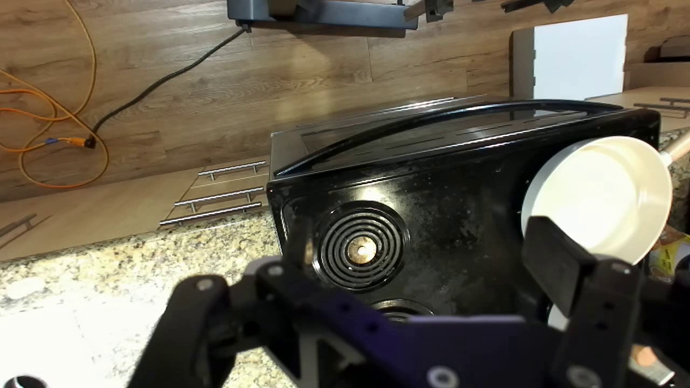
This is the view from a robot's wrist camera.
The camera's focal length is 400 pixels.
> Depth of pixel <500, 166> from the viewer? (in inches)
About 29.1 in
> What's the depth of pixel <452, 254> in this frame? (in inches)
About 30.5 in
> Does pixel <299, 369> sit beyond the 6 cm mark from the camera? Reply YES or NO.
YES
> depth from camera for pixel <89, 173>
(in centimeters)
About 141.8 cm
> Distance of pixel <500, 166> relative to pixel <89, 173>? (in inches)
About 54.6 in
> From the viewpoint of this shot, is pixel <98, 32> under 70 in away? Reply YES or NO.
YES
